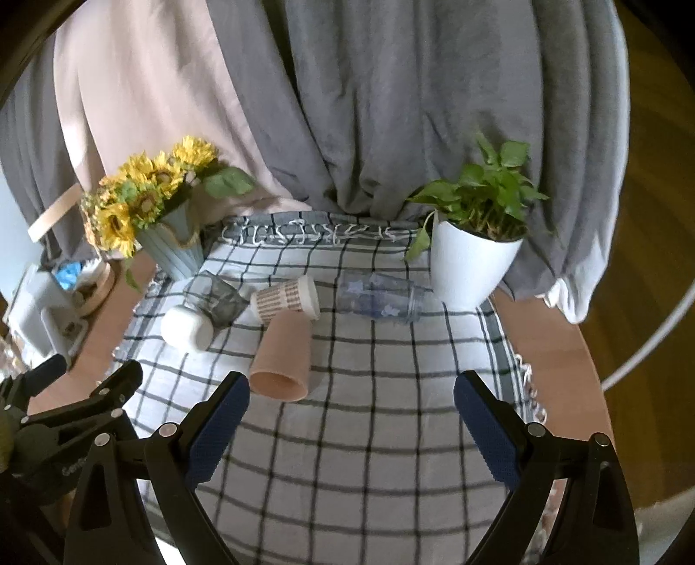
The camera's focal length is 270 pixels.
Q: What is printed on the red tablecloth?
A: The tablecloth isn't red; it is white with a dark checked pattern.
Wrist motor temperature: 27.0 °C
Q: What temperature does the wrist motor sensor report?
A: 27.0 °C
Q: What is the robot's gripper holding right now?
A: The gripper isn't holding anything.
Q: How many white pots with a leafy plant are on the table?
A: There is one white pot with a leafy plant.
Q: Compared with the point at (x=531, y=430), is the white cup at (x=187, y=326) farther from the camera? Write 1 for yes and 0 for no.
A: 1
